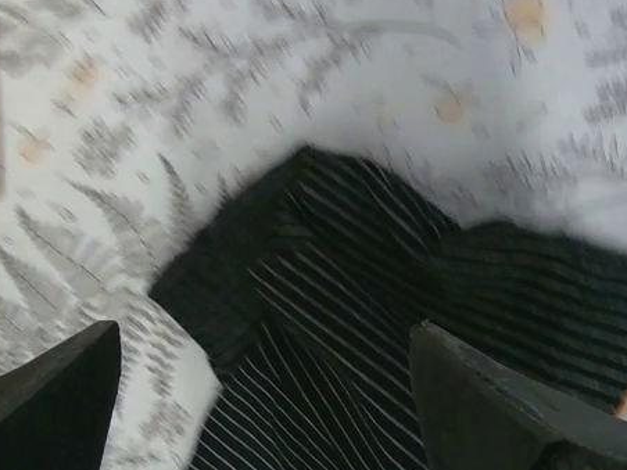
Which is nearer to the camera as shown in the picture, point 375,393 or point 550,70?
point 375,393

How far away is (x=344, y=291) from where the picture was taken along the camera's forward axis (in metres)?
0.209

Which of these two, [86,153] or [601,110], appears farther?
[86,153]

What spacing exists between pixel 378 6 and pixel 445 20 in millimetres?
26

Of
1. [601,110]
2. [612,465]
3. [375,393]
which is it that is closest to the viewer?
[612,465]

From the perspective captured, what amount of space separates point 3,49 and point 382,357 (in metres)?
0.215

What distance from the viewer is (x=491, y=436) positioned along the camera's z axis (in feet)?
0.314

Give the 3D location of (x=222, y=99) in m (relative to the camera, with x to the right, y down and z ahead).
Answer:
(-0.038, -0.055, 0.247)

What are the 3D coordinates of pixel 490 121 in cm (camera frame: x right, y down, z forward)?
(6.4, -4.2, 22.9)

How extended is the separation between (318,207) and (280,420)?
3.17 inches

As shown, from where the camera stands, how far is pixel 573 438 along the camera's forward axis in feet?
0.256

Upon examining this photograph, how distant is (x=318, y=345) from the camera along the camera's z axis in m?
0.209

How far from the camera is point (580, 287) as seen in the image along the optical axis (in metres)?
0.197

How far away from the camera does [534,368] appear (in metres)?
0.195

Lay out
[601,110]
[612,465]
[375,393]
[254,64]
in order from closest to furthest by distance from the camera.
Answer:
[612,465] < [375,393] < [601,110] < [254,64]

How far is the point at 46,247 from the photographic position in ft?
0.850

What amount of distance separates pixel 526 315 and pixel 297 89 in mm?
121

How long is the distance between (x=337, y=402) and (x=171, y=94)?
0.142m

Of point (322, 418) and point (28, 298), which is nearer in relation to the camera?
point (322, 418)

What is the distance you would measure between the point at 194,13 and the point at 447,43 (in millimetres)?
103

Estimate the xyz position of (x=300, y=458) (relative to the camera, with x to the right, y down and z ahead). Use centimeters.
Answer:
(-0.5, 8.2, 21.6)

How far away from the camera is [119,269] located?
252mm

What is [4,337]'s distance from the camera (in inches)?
10.28
